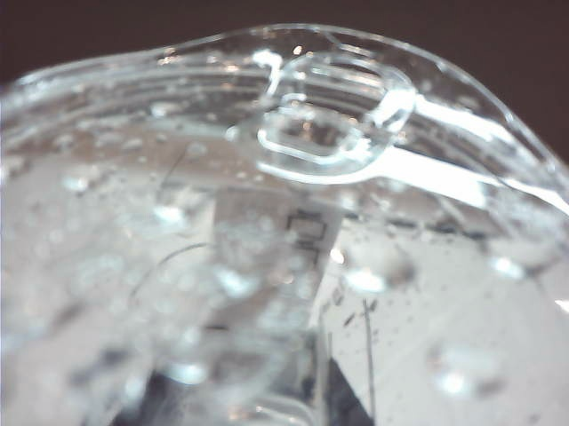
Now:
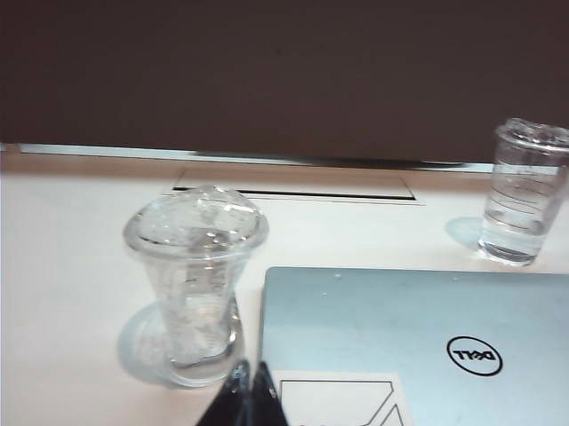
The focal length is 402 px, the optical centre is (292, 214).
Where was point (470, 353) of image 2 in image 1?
out of view
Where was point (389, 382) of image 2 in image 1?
out of view
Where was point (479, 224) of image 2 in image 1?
out of view
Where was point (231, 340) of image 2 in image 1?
out of view
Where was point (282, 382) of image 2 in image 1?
out of view
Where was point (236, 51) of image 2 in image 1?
out of view
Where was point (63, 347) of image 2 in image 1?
out of view
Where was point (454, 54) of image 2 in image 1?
out of view
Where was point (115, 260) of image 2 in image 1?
[17, 357]
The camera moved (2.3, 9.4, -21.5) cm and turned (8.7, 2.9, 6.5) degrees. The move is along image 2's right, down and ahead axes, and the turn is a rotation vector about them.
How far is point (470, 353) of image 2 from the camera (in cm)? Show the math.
Same point in image 1: out of view, so can't triangulate
Depth ≈ 31.3 cm
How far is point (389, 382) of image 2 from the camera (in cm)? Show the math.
Same point in image 1: out of view, so can't triangulate
Depth ≈ 28.3 cm
